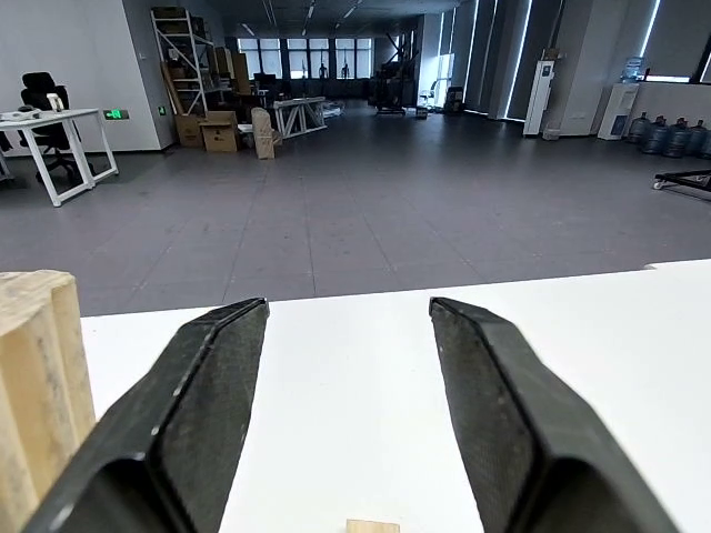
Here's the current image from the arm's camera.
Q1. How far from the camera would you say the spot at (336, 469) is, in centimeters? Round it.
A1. That's 28 centimeters.

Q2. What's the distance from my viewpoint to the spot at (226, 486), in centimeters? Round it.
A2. Its depth is about 7 centimeters.

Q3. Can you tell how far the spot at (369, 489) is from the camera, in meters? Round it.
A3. Its depth is about 0.26 meters.

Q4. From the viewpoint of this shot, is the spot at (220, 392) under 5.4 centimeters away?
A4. no

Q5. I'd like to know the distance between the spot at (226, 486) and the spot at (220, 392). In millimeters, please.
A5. ~20 millimeters

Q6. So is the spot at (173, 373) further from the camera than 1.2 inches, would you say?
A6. yes

